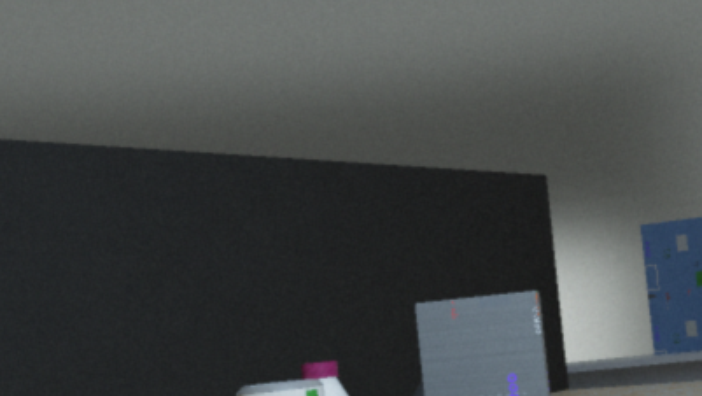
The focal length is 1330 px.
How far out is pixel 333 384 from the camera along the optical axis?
3.614 ft

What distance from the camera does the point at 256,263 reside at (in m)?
2.026

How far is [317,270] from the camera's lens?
2.130 m

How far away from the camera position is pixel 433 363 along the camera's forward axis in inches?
36.62

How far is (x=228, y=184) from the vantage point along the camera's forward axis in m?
2.005
